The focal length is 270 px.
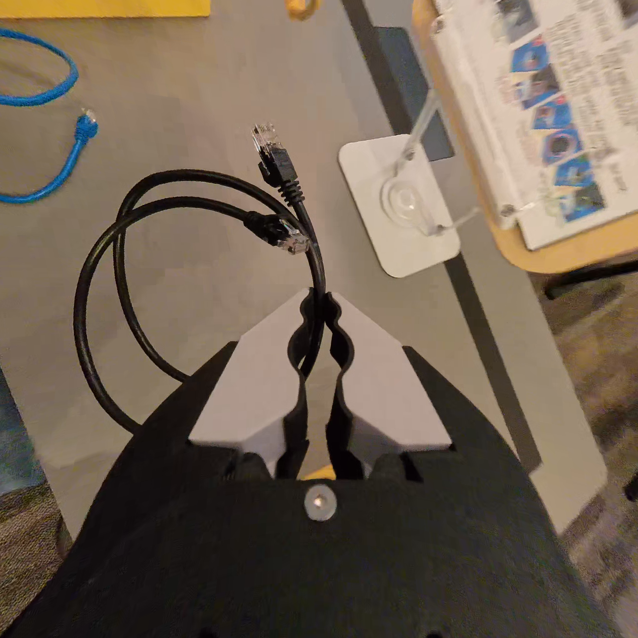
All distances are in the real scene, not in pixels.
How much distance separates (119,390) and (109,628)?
316 mm

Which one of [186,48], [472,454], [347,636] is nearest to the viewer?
[347,636]

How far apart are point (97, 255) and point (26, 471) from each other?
346mm

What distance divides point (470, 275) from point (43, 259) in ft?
1.930

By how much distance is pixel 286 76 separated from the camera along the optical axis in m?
0.403

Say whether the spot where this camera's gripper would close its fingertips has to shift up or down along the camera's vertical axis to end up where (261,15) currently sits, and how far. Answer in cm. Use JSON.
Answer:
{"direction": "up", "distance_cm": 44.2}

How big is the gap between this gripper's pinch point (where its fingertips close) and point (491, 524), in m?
0.120

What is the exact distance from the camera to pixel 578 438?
507 millimetres

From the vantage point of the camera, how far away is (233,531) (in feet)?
0.151

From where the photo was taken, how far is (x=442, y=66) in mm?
261

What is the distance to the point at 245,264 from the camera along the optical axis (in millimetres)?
350

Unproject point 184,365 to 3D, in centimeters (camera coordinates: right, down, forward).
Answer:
(-15.7, 5.4, 31.3)

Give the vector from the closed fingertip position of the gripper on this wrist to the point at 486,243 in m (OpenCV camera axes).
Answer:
(0.308, -0.125, 0.341)

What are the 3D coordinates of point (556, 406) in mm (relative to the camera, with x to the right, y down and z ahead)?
(444, 164, 500)

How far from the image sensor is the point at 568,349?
5.156ft

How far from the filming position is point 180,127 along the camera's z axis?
0.344 metres

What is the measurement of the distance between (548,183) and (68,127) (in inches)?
20.20

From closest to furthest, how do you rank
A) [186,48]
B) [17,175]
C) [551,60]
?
[551,60], [17,175], [186,48]

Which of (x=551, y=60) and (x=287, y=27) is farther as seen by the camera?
(x=287, y=27)

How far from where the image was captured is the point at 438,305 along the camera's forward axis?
442mm

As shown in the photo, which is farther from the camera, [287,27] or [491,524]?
[287,27]

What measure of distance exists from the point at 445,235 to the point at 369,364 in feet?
1.484

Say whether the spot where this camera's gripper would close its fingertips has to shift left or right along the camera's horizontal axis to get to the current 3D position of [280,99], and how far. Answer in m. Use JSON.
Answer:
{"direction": "left", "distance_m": 0.058}

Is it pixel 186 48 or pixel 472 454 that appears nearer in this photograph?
pixel 472 454

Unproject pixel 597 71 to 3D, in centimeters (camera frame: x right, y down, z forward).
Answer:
(24.1, -21.3, 23.1)

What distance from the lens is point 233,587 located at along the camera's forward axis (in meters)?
0.040

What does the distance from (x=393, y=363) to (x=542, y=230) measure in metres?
0.280
